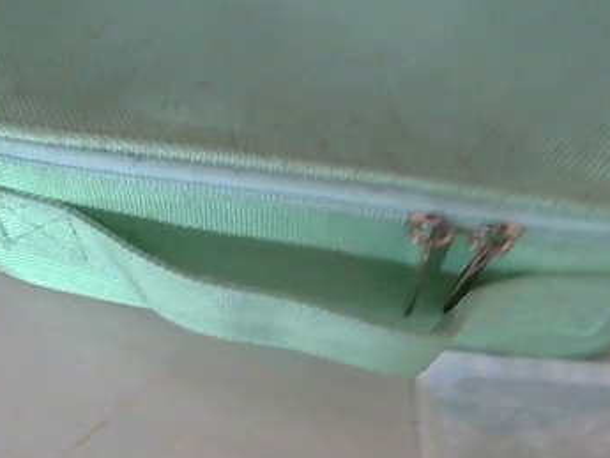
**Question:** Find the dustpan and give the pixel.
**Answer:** Not visible.

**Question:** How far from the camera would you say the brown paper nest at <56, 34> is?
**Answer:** Brown paper nest not found.

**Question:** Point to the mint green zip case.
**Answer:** <342, 78>

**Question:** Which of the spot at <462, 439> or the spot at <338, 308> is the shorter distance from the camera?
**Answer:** The spot at <338, 308>.

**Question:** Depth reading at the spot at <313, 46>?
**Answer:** About 19.9 cm.

